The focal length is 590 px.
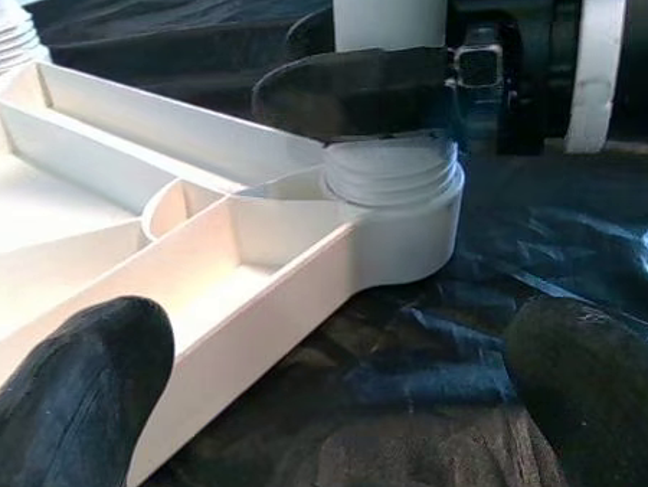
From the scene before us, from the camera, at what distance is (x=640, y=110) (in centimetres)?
16.0

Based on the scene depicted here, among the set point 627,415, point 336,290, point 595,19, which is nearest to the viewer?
point 627,415

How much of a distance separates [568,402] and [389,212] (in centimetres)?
12.0

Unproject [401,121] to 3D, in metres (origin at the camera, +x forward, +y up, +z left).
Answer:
(0.169, 0.034, -0.021)

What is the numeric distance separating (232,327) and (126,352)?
3.27 inches

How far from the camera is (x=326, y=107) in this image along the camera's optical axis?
6.80 inches

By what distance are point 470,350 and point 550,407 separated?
100 millimetres

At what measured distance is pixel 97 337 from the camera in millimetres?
77

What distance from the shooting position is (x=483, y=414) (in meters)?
0.166

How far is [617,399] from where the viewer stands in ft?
0.243

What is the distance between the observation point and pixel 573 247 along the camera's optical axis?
0.733 ft

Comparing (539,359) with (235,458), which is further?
(235,458)

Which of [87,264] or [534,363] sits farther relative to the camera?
[87,264]

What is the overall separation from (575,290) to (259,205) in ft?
0.369

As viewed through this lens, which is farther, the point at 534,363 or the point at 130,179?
the point at 130,179

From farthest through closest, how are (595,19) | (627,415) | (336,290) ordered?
(336,290) > (595,19) > (627,415)

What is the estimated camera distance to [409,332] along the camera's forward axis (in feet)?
0.652

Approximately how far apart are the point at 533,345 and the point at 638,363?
0.021m

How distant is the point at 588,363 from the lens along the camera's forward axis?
81mm

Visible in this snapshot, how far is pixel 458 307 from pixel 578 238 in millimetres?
58

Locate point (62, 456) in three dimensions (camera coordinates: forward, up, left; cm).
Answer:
(6.1, -2.3, 2.8)

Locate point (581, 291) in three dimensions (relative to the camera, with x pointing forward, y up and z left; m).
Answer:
(0.205, -0.017, -0.087)

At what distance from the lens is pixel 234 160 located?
0.855 ft
